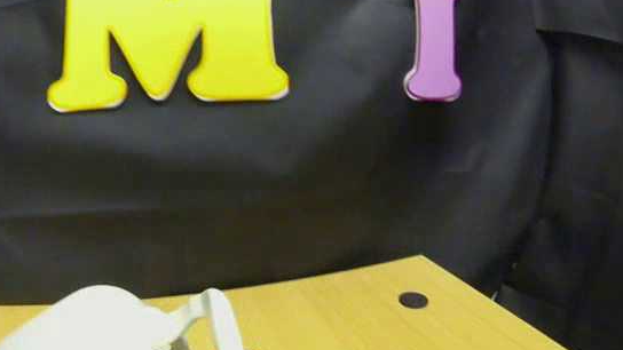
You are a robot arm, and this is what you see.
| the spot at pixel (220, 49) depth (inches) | 19.0 |
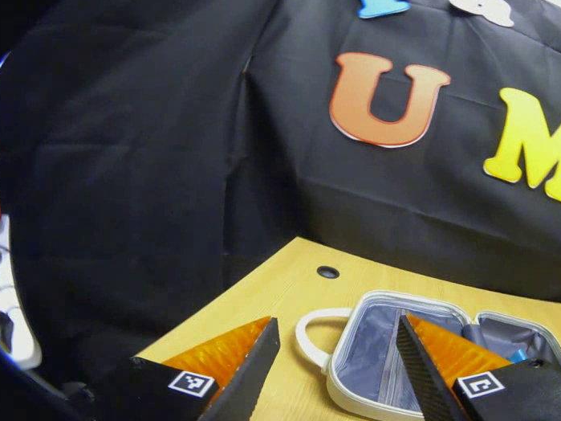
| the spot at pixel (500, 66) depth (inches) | 15.2 |
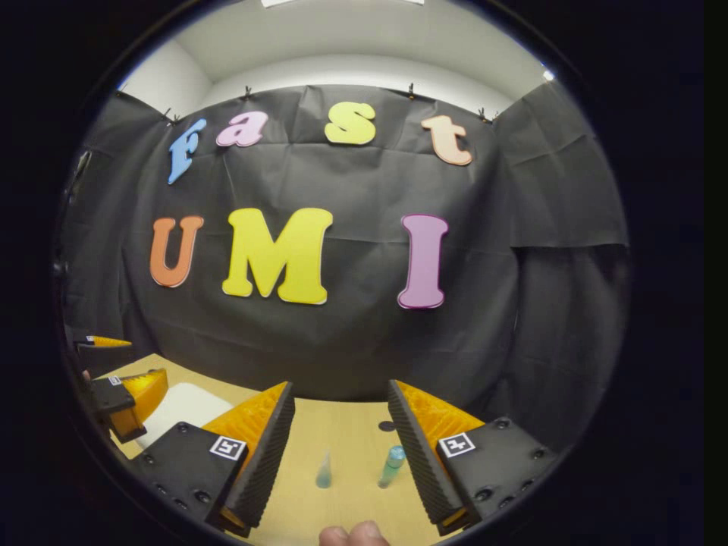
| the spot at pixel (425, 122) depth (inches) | 34.2 |
